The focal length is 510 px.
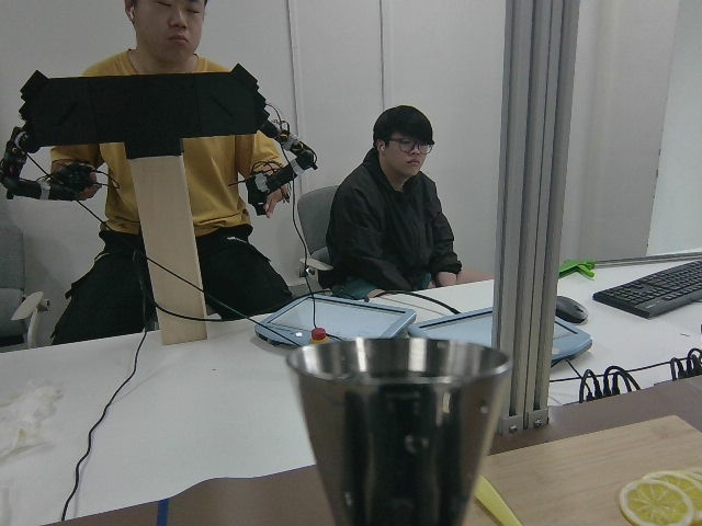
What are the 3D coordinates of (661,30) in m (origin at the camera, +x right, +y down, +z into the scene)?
(1.241, -0.944, 2.027)

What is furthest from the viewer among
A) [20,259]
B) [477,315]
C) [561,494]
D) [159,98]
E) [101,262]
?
[20,259]

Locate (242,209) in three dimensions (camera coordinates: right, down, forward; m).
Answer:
(-0.333, -0.172, 1.562)

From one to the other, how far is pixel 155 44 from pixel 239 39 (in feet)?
3.459

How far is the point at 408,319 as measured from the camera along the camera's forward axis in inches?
42.33

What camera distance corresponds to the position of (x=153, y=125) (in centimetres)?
96.4

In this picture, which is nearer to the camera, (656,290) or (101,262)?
(656,290)

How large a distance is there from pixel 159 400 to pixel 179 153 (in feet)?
1.525

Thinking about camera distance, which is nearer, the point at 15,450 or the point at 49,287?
the point at 15,450

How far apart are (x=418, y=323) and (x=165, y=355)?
0.524 metres

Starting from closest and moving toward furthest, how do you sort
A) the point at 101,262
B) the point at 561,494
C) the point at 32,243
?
the point at 561,494
the point at 101,262
the point at 32,243

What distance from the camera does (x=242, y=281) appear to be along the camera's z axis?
1.340 meters

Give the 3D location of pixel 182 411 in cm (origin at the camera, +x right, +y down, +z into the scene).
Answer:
(-28.2, 24.3, 85.1)

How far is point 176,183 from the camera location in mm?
1007

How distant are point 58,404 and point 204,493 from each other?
0.521m

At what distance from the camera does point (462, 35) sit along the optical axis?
2.446 metres

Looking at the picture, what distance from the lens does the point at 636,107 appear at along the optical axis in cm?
217.1

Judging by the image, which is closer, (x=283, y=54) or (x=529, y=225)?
(x=529, y=225)

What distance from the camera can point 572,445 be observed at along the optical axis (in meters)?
0.539

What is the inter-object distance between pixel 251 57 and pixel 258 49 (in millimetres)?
43

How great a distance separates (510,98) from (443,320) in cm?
64.8

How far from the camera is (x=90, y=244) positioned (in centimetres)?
219.0

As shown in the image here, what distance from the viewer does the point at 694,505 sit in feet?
1.443
